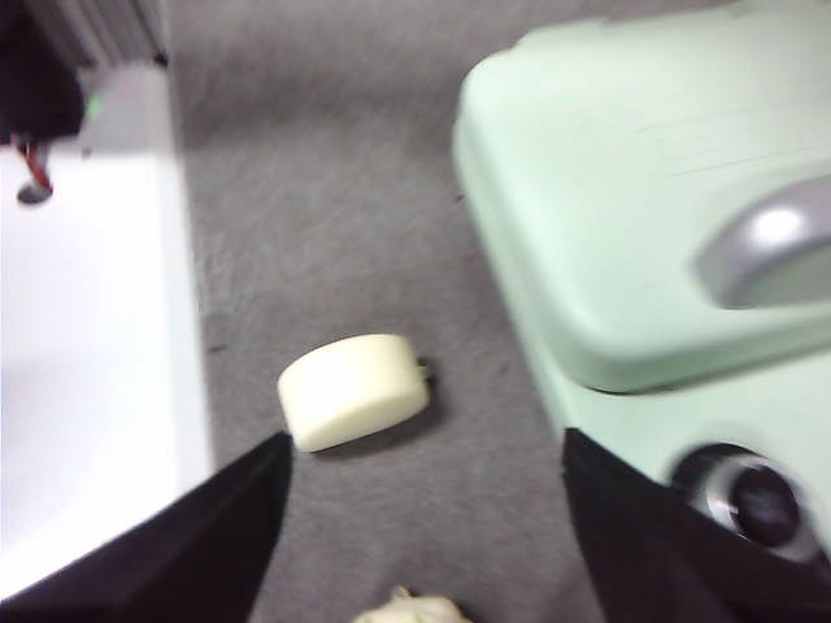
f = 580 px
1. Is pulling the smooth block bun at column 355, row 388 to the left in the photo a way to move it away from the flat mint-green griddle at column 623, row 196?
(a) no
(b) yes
b
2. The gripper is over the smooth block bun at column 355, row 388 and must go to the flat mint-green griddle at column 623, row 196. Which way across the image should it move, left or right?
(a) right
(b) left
a
